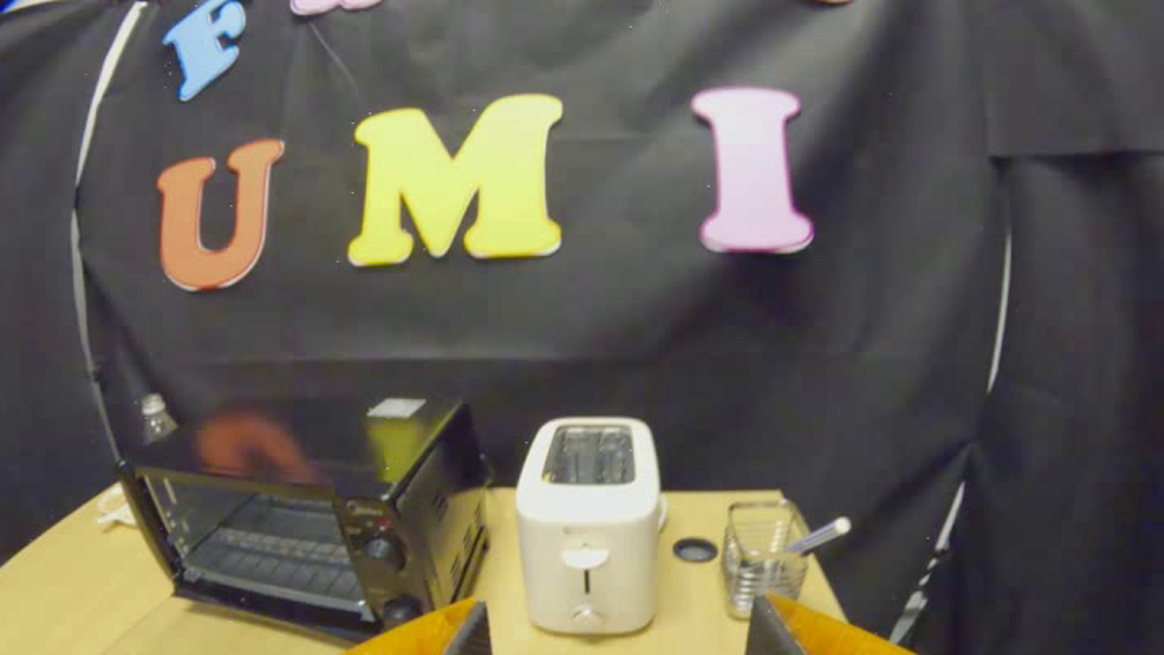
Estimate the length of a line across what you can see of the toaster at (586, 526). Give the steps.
Actual span ≈ 12.7 cm
Edge pixels: (518, 526), (660, 526)
Span in the image = 660 − 518 = 142 px
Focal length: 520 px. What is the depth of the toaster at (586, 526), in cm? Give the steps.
Depth = focal length × actual span ÷ span in the image = 520 × 12.7 ÷ 142 = 46.5 cm
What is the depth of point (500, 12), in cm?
66.4
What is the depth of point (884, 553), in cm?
88.4
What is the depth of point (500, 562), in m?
0.622
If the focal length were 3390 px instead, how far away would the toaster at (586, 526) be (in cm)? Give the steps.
Depth = focal length × actual span ÷ span in the image = 3390 × 12.7 ÷ 142 = 303.2 cm
